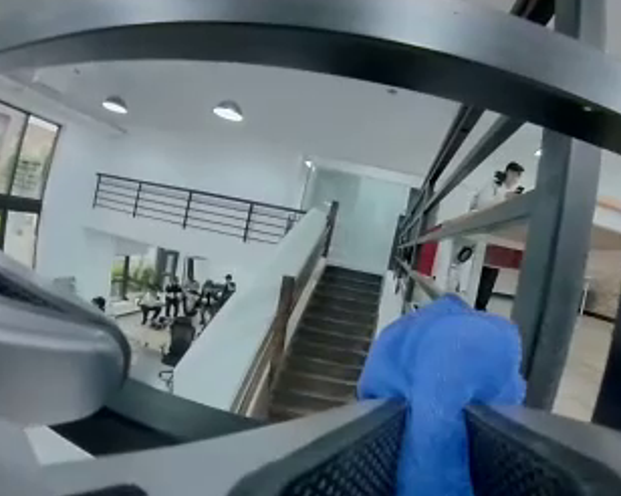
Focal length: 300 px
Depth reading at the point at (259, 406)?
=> 12.8 ft
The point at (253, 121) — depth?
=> 22.4 ft
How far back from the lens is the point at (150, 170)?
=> 25.5 ft
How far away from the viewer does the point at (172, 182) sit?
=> 25.0 ft
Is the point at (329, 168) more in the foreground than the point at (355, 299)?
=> no
